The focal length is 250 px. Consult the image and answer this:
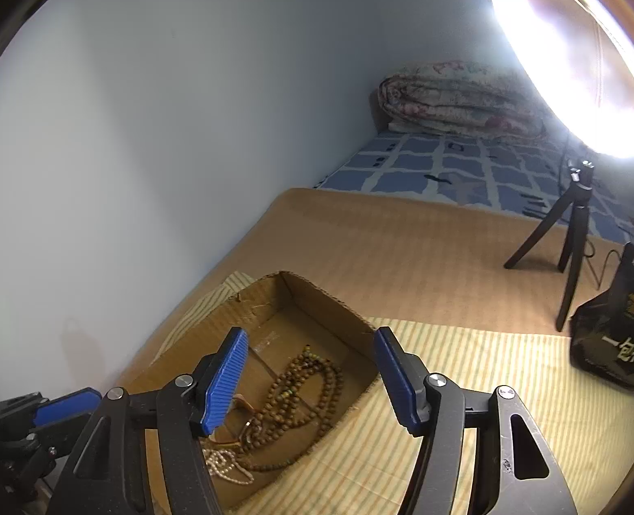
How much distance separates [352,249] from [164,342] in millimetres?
326

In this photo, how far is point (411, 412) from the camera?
6.2 centimetres

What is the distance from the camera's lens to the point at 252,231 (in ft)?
1.607

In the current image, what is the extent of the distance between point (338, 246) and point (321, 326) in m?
0.160

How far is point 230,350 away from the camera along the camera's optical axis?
0.302 ft

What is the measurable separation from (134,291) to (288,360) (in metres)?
0.270

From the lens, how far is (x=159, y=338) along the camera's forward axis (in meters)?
0.323

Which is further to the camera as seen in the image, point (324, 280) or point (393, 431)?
point (324, 280)

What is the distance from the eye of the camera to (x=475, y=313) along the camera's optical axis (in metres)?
0.254

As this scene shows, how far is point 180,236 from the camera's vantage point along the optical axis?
375 mm

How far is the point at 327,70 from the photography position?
0.605m

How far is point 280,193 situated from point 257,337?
367 millimetres

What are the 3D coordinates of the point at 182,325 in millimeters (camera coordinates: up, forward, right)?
(-100, 327, -201)

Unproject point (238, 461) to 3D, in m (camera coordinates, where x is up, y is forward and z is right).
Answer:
(-0.195, 0.172, -0.074)

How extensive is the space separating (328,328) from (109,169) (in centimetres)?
36.8

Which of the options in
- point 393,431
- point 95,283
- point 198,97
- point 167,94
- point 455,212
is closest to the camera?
point 393,431

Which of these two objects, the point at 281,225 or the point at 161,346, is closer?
the point at 161,346

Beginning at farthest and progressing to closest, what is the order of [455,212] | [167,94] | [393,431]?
[455,212] > [167,94] > [393,431]

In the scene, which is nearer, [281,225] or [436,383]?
[436,383]

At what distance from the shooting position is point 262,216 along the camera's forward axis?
0.528 meters

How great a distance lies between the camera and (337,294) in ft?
1.082

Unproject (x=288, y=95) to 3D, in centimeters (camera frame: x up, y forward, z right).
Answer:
(38.9, 50.9, -6.5)

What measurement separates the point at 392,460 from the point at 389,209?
15.88 inches
